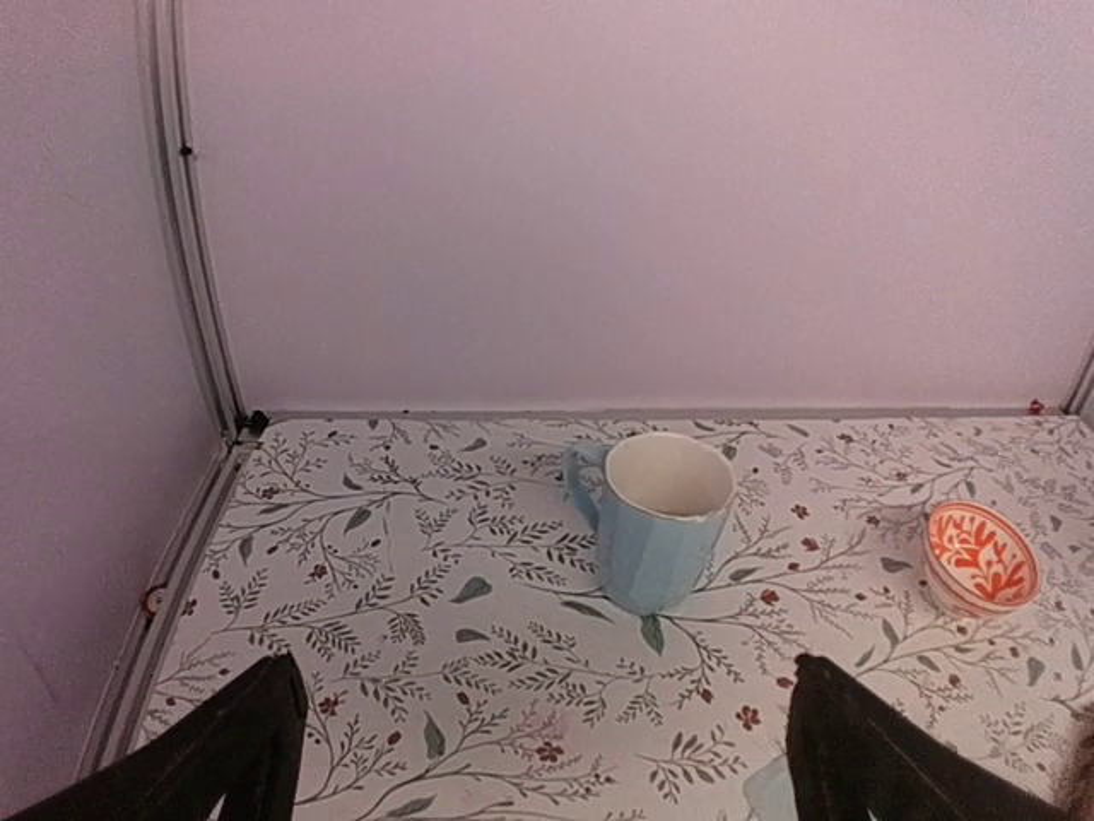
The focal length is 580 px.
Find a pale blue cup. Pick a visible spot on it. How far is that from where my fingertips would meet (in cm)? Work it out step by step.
Where the fingertips would meet: pixel (544, 697), depth ~ 9.4 cm
Pale blue cup: pixel (658, 517), depth ~ 31.6 cm
Ahead = object depth - fingertip depth = 31.6 - 9.4 = 22.2 cm
Right of the fingertips ~ 6.5 cm
Down from the fingertips ~ 1.2 cm
Total distance = sqrt(ahead**2 + right**2 + down**2) = sqrt(22.2**2 + 6.5**2 + 1.2**2) = 23.2 cm
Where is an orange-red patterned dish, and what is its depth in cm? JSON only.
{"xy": [982, 563], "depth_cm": 38.9}
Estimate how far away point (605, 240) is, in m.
0.514
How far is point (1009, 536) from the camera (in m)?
0.375
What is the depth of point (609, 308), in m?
0.552
